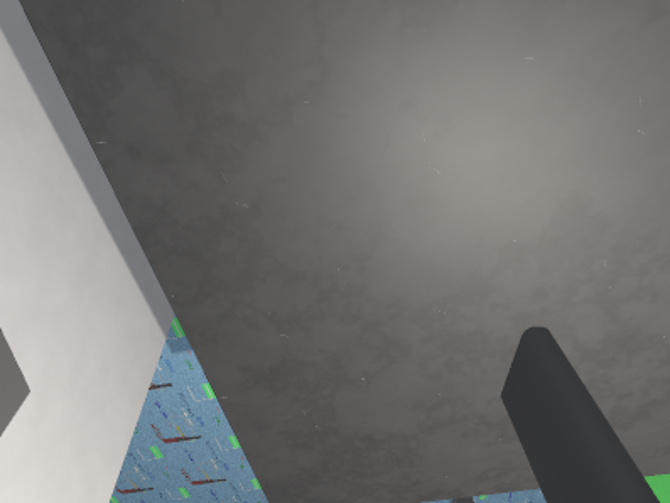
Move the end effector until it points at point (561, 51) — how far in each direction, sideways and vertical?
218 mm to the right and 12 mm up, then it's aligned.
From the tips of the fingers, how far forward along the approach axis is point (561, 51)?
About 310 mm, forward only.
